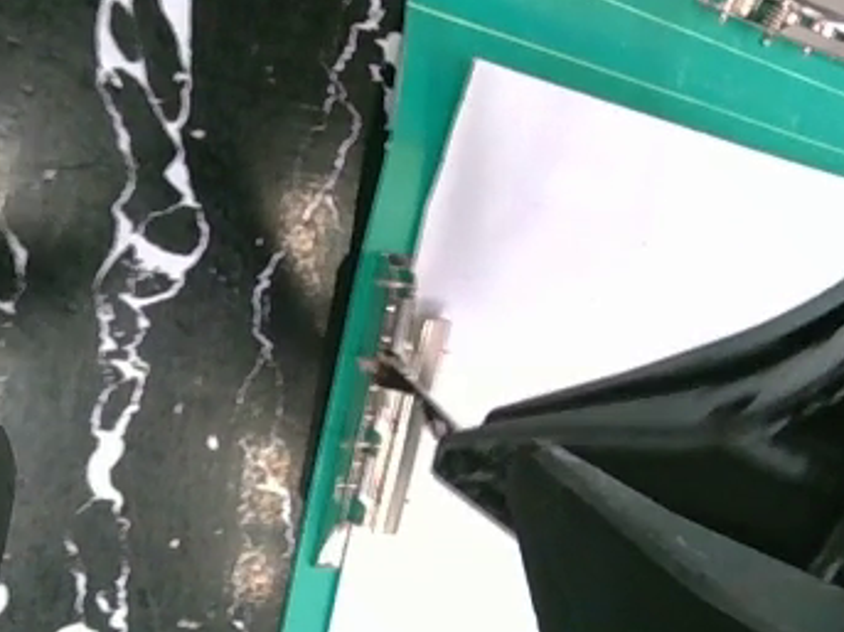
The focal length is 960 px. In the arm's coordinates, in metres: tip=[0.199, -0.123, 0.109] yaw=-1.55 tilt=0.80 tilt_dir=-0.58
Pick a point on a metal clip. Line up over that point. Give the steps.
Metal clip: pixel (793, 1)
Spot straight below the gripper: (61, 327)
Gap right in the image ≈ 0.258 m
Gap up in the image ≈ 0.093 m
Image right, in the arm's axes = (cos(yaw), sin(yaw)) = (cos(-1.55), sin(-1.55)) = (0.021, -1.000)
Image up, in the arm's axes = (-sin(yaw), cos(yaw)) = (1.000, 0.021)
Move = gap right · image right + gap up · image up = 0.258 · (0.021, -1.000) + 0.093 · (1.000, 0.021) = (0.098, -0.256) m
Target = tip + move = (0.199, -0.123) + (0.098, -0.256) = (0.297, -0.379) m
Length of the move = √(0.098² + (-0.256)²) = 0.274 m
Lined up before moving (within 0.02 m)? 0.274 ≥ 0.02, so no
